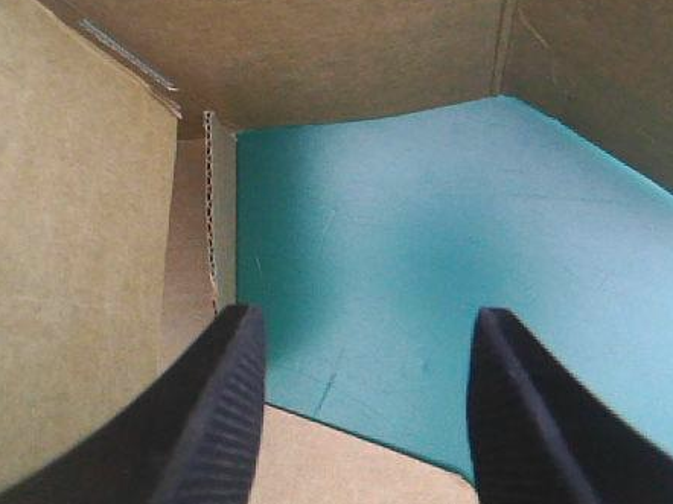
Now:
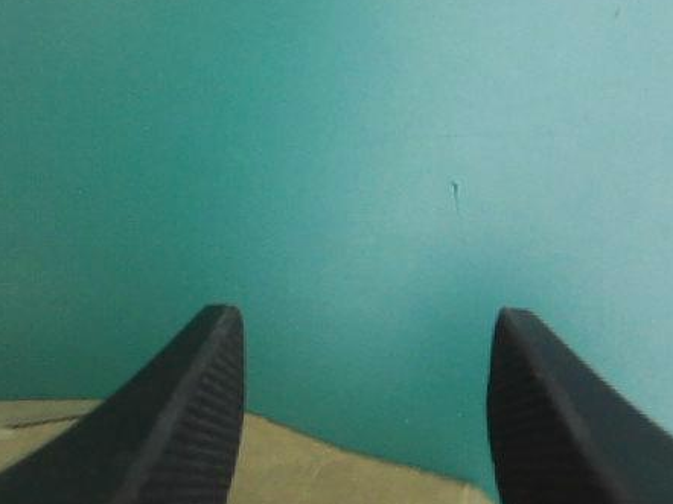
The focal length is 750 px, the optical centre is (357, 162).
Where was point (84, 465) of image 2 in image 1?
on the gripper
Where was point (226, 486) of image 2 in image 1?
on the gripper
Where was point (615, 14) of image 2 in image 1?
out of view
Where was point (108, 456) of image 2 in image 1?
on the gripper
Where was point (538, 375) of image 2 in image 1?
on the gripper
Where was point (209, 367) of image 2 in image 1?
on the gripper
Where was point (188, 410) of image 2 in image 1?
on the gripper
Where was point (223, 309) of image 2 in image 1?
on the gripper
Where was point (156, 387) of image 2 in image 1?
on the gripper
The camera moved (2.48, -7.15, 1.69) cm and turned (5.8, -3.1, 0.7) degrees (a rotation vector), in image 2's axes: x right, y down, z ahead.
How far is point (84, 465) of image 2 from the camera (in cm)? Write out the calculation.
Same point in image 1: it moves with the camera, so can't triangulate
Estimated depth ≈ 7.5 cm
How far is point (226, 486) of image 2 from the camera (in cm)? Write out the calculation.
Same point in image 1: it moves with the camera, so can't triangulate
Estimated depth ≈ 11.2 cm
